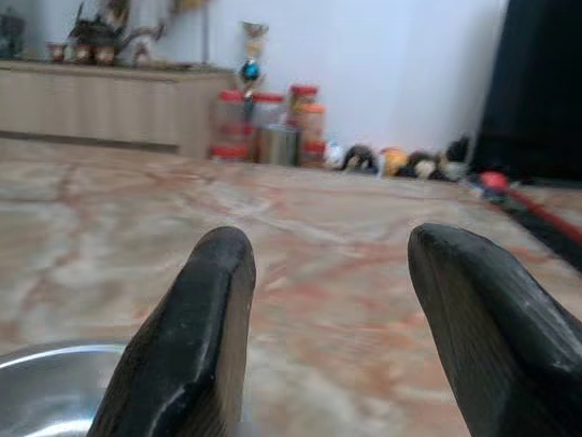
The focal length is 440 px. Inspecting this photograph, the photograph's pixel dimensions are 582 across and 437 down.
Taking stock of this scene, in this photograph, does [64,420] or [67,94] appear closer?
[64,420]

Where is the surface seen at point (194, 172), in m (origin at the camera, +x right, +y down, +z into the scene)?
(-0.177, -0.084, 0.785)

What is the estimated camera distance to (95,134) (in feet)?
3.546

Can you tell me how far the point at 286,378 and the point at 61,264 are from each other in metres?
0.256

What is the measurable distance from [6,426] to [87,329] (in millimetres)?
108

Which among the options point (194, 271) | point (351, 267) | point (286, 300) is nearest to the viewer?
point (194, 271)

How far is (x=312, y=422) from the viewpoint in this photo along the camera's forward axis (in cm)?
24.9

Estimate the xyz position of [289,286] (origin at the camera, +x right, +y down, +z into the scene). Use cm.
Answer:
(-0.1, 6.3, 40.0)

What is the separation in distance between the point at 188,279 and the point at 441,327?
0.170 feet

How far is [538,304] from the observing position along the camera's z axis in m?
0.064

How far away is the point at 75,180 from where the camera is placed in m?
0.695

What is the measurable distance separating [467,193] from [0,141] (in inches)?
45.54

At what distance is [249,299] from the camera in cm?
8.3

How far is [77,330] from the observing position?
12.25 inches

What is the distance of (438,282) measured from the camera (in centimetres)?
8.8

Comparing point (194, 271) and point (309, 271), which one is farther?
point (309, 271)

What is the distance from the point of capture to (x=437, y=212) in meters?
0.679

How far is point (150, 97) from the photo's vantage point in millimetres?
1031

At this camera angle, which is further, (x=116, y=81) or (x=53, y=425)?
(x=116, y=81)

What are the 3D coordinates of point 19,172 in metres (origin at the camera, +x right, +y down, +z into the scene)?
(-0.473, -0.080, 0.740)

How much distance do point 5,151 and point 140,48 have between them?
48.3 cm

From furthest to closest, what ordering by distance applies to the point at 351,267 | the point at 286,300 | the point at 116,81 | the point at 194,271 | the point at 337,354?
the point at 116,81 > the point at 351,267 > the point at 286,300 > the point at 337,354 > the point at 194,271
